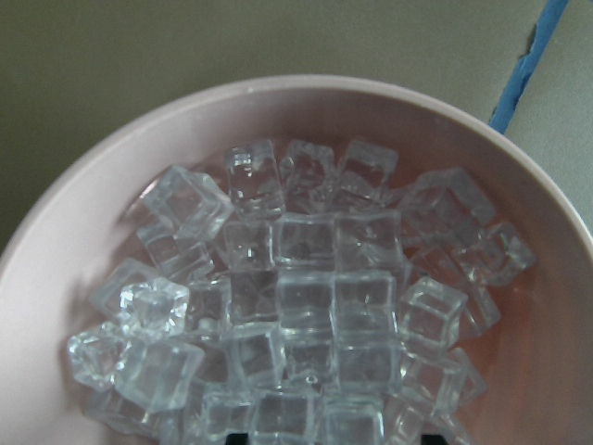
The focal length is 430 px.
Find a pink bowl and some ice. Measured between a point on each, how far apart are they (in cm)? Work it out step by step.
Pink bowl: at (534, 359), depth ≈ 16.9 cm
Ice: at (252, 169), depth ≈ 16.8 cm
Difference in the image plane ≈ 13.4 cm
Depth difference = 16.9 - 16.8 = 0.1 cm
Total distance = sqrt(difference in the image plane^2 + depth difference^2) = sqrt(13.4^2 + 0.1^2) = 13.4 cm
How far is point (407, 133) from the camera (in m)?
0.143
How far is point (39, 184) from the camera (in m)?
0.213
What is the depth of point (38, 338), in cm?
14.7
